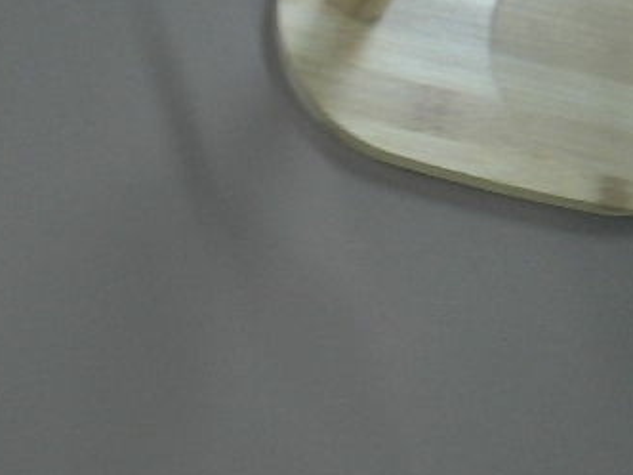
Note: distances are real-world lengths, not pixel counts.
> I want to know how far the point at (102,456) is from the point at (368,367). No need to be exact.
~0.11 meters
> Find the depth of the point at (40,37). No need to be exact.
~0.36 meters
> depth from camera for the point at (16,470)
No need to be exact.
~0.31 meters
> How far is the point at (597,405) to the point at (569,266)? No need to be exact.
~0.06 meters
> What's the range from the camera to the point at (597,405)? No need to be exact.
~0.37 meters
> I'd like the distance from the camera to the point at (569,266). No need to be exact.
~0.38 meters
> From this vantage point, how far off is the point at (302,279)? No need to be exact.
~0.36 meters
